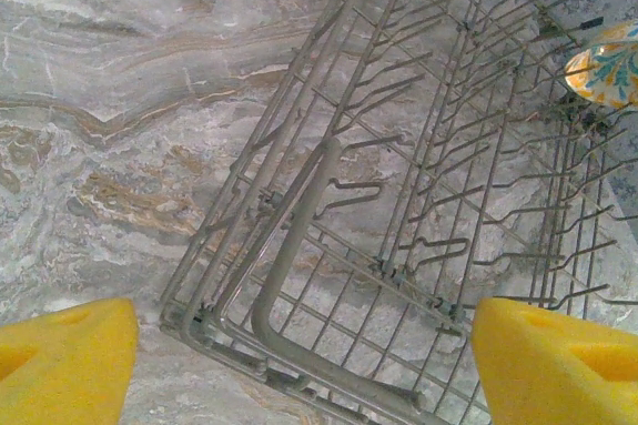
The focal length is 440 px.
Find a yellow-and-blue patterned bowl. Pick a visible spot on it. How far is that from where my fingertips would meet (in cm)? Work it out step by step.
Where the fingertips would meet: at (304, 323), depth ≈ 9.3 cm
Yellow-and-blue patterned bowl: at (607, 74), depth ≈ 46.5 cm
Forward = object depth - fingertip depth = 46.5 - 9.3 = 37.2 cm
Right of the fingertips ≈ 33.2 cm
Down from the fingertips ≈ -12.6 cm
Total distance = sqrt(forward^2 + right^2 + down^2) = sqrt(37.2^2 + 33.2^2 + (-12.6)^2) = 51.4 cm
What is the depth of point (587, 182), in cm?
58.9
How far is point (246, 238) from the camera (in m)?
0.356
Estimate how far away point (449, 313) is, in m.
0.430
